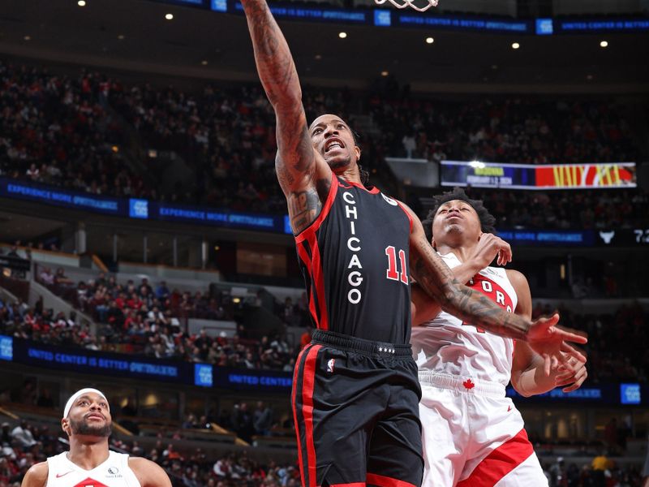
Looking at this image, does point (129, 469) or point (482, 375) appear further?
point (129, 469)

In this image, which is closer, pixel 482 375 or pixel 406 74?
pixel 482 375

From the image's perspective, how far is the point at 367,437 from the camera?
25.7 ft

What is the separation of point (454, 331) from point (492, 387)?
14.8 inches

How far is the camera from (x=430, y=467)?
33.1 feet

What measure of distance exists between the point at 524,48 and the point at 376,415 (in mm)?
65506

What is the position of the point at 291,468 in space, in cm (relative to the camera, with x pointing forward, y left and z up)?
(4616, 76, -518)

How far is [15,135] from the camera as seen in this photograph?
5916cm

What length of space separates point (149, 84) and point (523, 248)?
14.5 meters

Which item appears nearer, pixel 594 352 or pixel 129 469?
pixel 129 469

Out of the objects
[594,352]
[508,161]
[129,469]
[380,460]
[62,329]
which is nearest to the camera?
[380,460]

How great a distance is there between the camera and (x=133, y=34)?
68062 mm

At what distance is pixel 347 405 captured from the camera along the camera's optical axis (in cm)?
785

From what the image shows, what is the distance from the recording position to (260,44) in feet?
26.4

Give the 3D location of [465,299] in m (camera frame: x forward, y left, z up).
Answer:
(9.09, -0.64, -0.26)

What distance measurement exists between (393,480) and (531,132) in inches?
2655

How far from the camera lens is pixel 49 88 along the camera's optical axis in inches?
2500

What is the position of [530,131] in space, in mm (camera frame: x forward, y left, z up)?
(74687, -7661, 4155)

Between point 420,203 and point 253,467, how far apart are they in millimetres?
21199

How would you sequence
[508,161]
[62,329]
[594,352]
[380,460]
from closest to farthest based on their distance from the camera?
1. [380,460]
2. [62,329]
3. [594,352]
4. [508,161]

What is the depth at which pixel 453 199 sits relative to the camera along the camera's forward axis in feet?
41.2

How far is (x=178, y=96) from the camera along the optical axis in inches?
2746

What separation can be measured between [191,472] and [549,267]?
30878 millimetres
